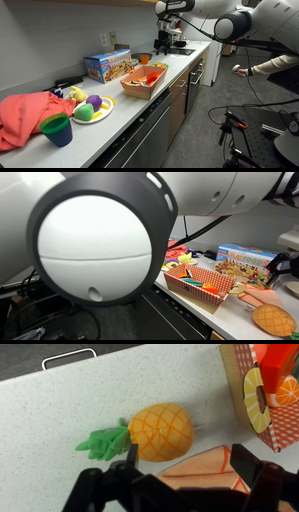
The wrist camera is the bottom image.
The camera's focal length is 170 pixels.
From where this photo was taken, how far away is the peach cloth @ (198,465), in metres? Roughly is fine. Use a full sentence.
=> Looking through the camera, the peach cloth @ (198,465) is about 0.32 m away.
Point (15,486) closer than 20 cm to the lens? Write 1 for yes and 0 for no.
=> 0
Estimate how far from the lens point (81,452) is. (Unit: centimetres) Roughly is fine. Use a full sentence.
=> In this image, the depth of point (81,452) is roughly 28 cm.
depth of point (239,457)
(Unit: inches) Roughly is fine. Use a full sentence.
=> Seen from the camera, point (239,457) lies at a depth of 6 in.
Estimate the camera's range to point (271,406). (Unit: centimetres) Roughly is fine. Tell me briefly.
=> Along the camera's viewing axis, point (271,406) is 31 cm out.
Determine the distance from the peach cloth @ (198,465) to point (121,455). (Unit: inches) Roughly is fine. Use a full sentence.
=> Taking depth into account, the peach cloth @ (198,465) and point (121,455) are 6 in apart.
